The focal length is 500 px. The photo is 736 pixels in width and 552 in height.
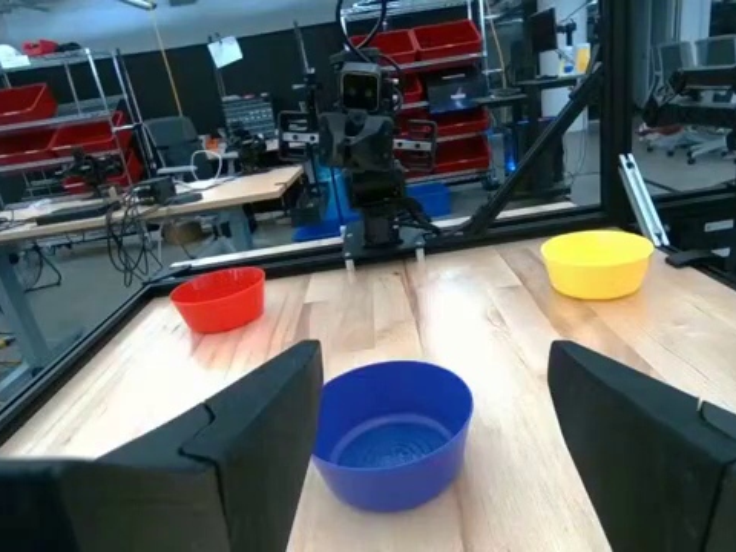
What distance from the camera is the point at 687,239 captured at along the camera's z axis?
2.391 ft

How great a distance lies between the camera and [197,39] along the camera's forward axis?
12.952ft

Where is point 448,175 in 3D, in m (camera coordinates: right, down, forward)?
(0.661, -0.821, 4.043)

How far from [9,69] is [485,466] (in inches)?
182.55

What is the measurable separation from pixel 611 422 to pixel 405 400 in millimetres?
311

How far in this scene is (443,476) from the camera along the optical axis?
0.301m

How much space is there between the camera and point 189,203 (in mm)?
2046

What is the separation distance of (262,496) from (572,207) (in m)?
0.807

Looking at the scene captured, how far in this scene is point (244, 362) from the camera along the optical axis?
53.1 centimetres

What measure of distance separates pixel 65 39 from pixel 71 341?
2626 millimetres

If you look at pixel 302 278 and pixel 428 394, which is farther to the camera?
pixel 302 278

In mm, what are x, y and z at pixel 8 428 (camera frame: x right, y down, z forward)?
(-338, 144, 480)

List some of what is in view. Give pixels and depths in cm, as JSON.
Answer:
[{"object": "dark blue bowl", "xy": [390, 433], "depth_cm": 37.6}]

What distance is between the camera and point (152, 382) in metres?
0.527

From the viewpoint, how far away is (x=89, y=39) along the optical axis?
154.36 inches

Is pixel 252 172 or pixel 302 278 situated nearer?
pixel 302 278

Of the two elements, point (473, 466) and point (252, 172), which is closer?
point (473, 466)

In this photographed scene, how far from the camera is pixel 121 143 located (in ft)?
11.476
